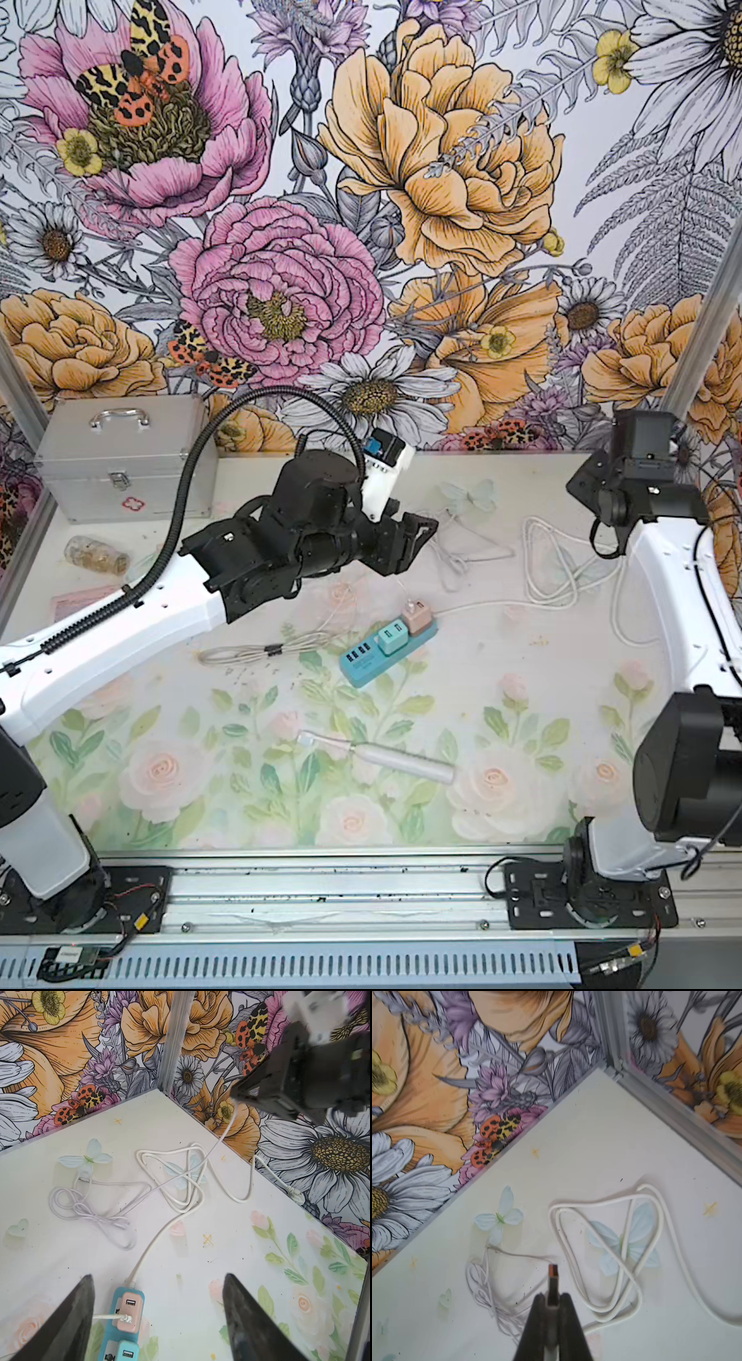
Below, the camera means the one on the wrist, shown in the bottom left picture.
**How far does the camera sit from the point at (41,1224)?**
362 mm

**How do the blue power strip seen at (109,1341) and the point at (351,1179) compare, which is closer to the camera?**
the blue power strip seen at (109,1341)

**Tell me the distance from the viewpoint to the point at (66,1013).**
364 mm

**What is the Euclidean distance between the blue power strip seen at (109,1341) and the point at (87,1084)?**
506 mm

**depth check: the point at (108,1122) beyond the point at (122,1229)? (Y/N)**
Y

**What's the camera's distance to the point at (288,1326)?**
401 mm

**Please report the distance between the lens and the point at (87,1084).**
498 mm

**Between the point at (351,1179) and the point at (66,1013), what's the distance?**
691 mm

